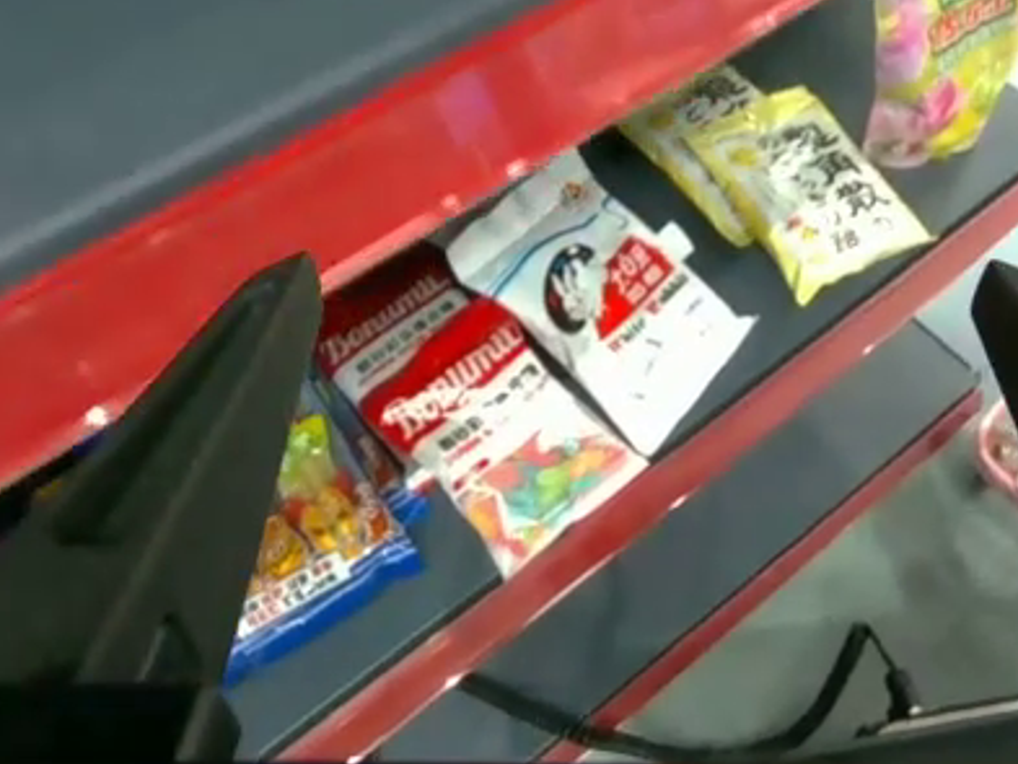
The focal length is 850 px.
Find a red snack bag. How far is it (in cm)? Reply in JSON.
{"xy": [490, 426], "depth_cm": 59.4}
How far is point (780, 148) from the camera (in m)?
0.724
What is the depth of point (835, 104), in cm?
76.9
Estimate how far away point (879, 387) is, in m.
1.061
